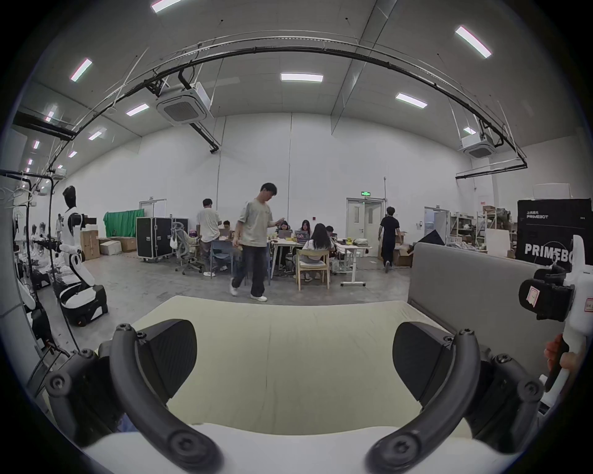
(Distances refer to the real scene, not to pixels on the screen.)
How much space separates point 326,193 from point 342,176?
903 millimetres

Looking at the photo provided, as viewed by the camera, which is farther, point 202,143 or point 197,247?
point 202,143

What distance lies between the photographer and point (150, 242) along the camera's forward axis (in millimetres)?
3874

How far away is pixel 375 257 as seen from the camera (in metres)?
6.412

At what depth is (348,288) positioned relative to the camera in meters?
3.138

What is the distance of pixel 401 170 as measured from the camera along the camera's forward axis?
20.374 feet

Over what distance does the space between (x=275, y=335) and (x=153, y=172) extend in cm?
865.7

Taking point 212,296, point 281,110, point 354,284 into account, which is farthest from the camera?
point 281,110

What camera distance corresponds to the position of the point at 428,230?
415.6 centimetres

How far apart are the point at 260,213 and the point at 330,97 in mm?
5388

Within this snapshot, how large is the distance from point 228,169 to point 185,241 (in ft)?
12.009

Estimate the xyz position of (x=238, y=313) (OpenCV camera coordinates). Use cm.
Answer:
(-41.2, 53.6, 112.8)

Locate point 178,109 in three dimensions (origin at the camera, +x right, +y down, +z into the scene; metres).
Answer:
(-2.271, -2.466, 2.244)

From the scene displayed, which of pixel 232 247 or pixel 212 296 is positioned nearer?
pixel 212 296

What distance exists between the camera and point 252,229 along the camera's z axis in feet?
7.883

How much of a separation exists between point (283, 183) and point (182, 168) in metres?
4.291

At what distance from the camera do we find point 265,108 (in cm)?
549.9

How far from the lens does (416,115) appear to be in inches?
187.47

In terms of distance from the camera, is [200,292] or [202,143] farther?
[202,143]

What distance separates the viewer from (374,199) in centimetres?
624.7

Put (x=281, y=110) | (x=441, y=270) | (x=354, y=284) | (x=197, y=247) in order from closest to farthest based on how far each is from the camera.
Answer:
(x=441, y=270) → (x=354, y=284) → (x=197, y=247) → (x=281, y=110)

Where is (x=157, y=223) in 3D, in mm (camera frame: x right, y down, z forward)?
(-4078, -419, 4089)

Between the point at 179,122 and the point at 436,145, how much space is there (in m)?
10.288
